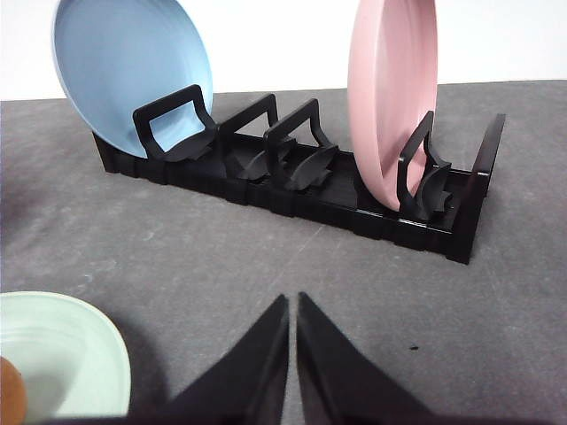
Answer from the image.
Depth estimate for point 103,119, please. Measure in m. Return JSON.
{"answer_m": 0.411}
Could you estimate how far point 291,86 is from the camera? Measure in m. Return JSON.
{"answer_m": 0.702}
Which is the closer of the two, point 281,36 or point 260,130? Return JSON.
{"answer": "point 260,130"}
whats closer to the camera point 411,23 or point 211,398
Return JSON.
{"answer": "point 211,398"}
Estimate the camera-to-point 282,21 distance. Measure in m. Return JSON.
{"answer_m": 0.647}
